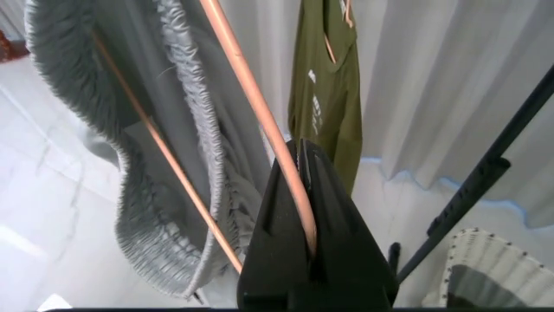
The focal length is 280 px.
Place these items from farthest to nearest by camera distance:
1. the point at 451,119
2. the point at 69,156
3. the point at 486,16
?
the point at 69,156 → the point at 451,119 → the point at 486,16

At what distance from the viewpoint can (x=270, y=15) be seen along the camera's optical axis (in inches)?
45.26

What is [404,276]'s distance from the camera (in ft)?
2.85

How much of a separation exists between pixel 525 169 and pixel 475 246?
59.7 centimetres

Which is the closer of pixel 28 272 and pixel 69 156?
pixel 28 272

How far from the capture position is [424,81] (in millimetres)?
1034

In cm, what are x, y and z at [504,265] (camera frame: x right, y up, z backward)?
(59.7, -28.0, -71.6)

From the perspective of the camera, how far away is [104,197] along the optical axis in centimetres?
135.4

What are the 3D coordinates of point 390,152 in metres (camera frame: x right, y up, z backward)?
(0.571, 0.028, -1.371)

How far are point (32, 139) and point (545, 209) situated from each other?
8.745ft

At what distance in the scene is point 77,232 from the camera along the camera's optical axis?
122.6cm

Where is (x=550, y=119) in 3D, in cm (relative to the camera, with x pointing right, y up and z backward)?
(92.6, 13.1, -92.0)

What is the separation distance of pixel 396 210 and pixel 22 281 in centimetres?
157.0

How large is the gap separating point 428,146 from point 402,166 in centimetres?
18.9

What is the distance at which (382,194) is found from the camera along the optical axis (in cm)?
133.4

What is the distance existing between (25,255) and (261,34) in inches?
54.35

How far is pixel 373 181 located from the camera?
4.550 ft

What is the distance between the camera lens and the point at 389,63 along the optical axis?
1057 millimetres

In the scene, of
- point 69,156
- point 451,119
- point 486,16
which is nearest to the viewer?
point 486,16

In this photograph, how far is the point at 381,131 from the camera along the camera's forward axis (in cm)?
131.4

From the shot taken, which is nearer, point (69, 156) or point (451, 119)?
point (451, 119)

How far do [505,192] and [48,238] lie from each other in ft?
6.62

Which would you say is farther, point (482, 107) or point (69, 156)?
point (69, 156)
